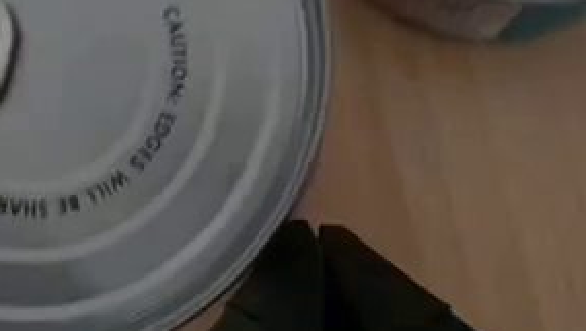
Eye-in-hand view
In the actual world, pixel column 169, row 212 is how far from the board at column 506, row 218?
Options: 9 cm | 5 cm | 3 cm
9 cm
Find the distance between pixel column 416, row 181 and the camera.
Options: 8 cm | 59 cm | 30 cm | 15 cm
15 cm
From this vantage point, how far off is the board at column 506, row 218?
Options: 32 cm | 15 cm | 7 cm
15 cm
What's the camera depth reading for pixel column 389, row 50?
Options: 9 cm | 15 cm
15 cm
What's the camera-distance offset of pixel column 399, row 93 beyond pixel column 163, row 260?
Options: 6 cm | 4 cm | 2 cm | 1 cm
6 cm
